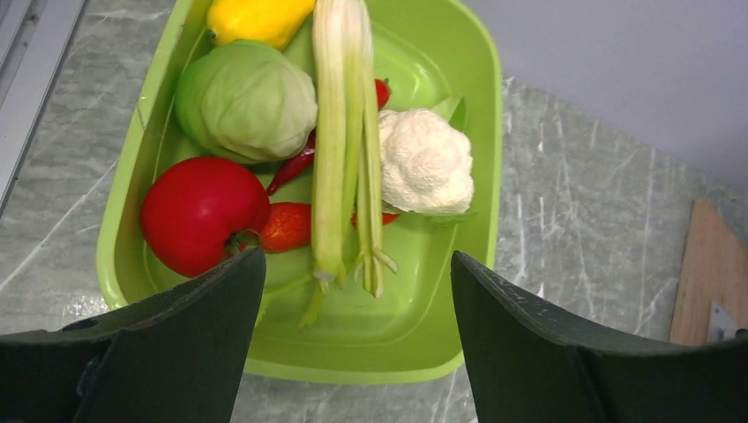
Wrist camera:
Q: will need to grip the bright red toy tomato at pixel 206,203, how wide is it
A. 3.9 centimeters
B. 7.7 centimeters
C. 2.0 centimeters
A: B
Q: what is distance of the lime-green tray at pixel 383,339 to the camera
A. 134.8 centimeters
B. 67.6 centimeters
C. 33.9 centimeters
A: C
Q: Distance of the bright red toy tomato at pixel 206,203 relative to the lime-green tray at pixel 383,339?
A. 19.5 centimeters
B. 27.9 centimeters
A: A
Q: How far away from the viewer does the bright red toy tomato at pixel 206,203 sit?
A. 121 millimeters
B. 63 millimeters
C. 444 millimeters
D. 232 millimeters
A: D
